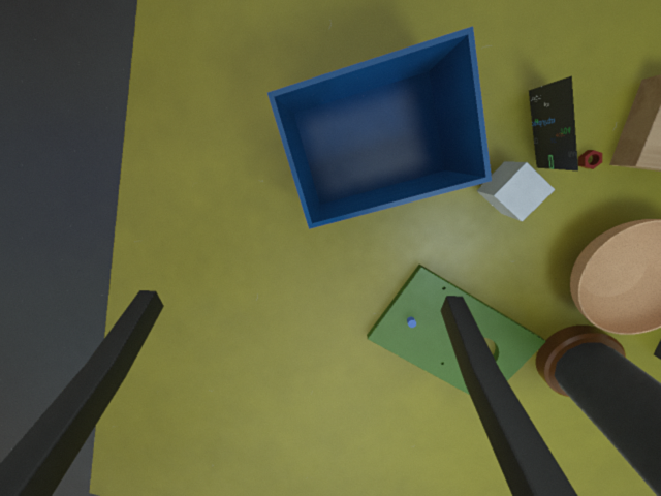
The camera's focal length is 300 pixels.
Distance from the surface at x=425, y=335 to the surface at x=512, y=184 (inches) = 7.4
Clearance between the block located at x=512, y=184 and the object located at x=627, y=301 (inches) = 2.9
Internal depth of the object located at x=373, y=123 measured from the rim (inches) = 3.6
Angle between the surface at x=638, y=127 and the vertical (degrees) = 0
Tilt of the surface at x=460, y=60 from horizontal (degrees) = 90
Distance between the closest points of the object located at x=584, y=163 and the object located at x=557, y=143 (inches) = 0.8
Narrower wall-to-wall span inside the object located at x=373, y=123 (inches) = 3.6
